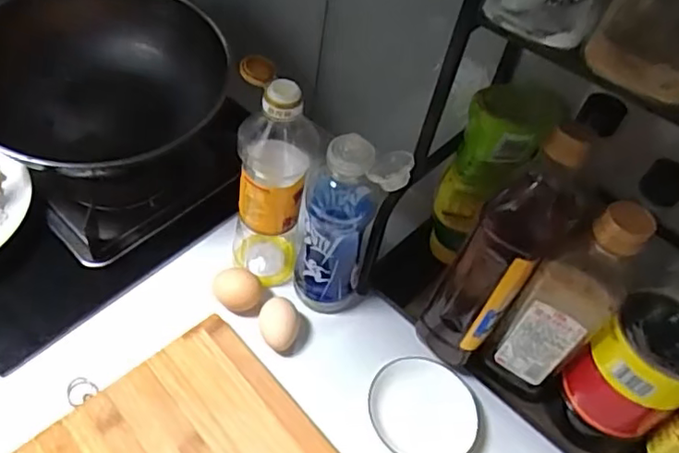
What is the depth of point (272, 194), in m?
0.550
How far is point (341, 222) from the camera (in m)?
0.543
